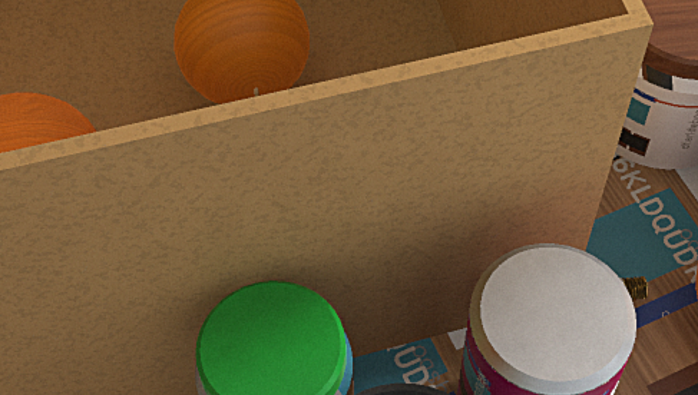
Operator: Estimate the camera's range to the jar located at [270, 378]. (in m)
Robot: 0.472 m
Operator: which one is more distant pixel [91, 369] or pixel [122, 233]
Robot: Pixel [91, 369]
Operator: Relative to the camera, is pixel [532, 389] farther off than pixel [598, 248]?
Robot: No
